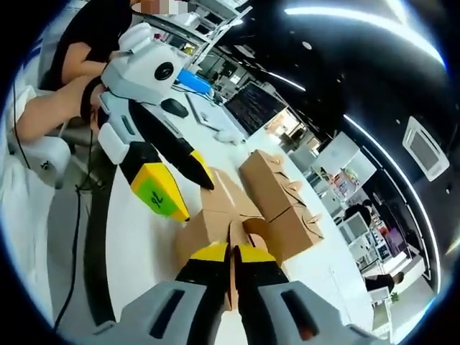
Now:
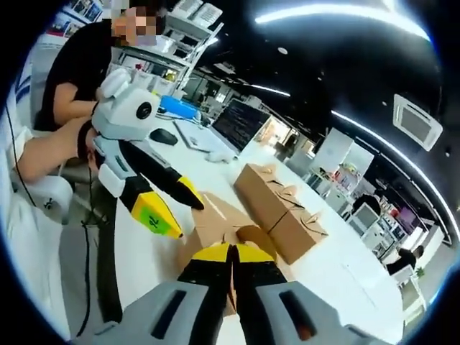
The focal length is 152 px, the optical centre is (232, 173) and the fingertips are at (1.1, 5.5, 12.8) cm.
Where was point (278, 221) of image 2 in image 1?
[279, 215]
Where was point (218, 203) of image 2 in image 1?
[229, 186]
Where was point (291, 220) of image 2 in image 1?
[293, 216]
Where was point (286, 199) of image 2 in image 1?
[291, 194]
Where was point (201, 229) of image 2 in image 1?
[208, 213]
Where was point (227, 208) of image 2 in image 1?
[238, 193]
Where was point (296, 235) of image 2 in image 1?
[296, 233]
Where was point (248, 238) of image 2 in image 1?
[254, 231]
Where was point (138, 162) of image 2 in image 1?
[147, 127]
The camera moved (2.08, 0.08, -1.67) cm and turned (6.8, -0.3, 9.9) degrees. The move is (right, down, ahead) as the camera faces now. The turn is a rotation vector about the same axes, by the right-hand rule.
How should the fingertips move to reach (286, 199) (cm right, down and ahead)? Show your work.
Same point in image 1: (291, 194)
Lens distortion: too large to triangulate
Depth by eye ≈ 33.5 cm
Right of the camera ≈ 12.6 cm
Down from the camera ≈ 6.2 cm
From the fingertips = (right, down, depth) − fingertips = (12.6, 6.2, 33.5) − (1.1, 5.5, 12.8) = (11.5, 0.7, 20.7) cm
Is that point where the fingertips would close? no
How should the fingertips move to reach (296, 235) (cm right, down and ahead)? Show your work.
Same point in image 1: (296, 233)
Lens distortion: large, but it mostly cancels out here
Corrected for the turn = (296, 233) rotated by (-6.8, 0.3, -9.9) degrees = (312, 242)
Disparity in x = 312 − 296 = 16 px
Pixels from centre = 312 − 232 = 80 px
Depth = (focal length × move right − pixels from centre × move ahead) ÷ disparity = (152 × 2.08 − 80 × (-1.67)) ÷ 16 = (316.16 − (-133.6)) ÷ 16 = 449.76 ÷ 16 = 28.1 cm
Right of the camera ≈ 13.5 cm
Down from the camera ≈ 13.2 cm
From the fingertips = (right, down, depth) − fingertips = (13.5, 13.2, 28.1) − (1.1, 5.5, 12.8) = (12.4, 7.7, 15.3) cm
Is that point where the fingertips would close? no
